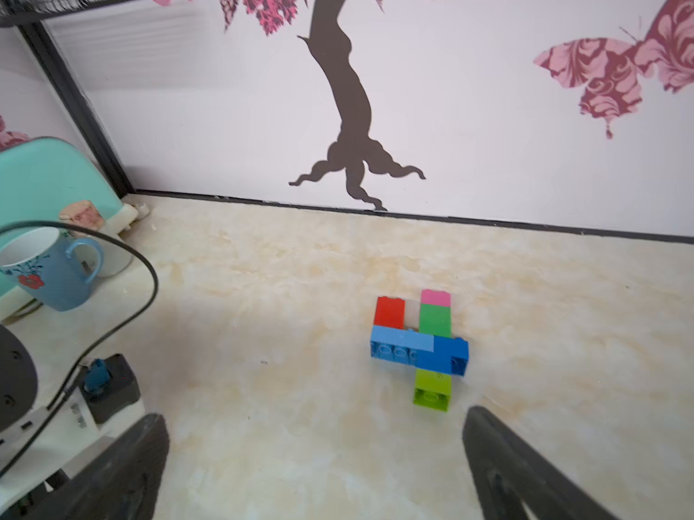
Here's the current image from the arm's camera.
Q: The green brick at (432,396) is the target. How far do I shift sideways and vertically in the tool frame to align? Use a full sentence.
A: To line the gripper up with the green brick at (432,396) in its own frame, it should move 11.0 cm to the right and 15.8 cm down.
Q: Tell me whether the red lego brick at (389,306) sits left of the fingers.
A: No
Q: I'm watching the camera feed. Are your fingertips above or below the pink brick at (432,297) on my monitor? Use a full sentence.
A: The fingertips appear below the pink brick at (432,297) in the camera image.
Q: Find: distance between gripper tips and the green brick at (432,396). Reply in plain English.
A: Distance from the fingertips to the green brick at (432,396): 24.1 cm.
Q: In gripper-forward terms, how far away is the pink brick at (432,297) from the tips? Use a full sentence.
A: The remaining forward travel before the fingers are even with the pink brick at (432,297) is 23.8 cm.
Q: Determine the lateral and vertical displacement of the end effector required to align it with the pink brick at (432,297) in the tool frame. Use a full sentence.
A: The alignment correction needed for the pink brick at (432,297) in gripper coordinates is 13.3 cm to the right and 11.4 cm down.
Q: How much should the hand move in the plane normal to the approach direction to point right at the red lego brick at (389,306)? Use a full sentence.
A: In the tool frame, pointing the fingers straight at the red lego brick at (389,306) calls for a shift of 8.3 cm to the right and 12.2 cm down.
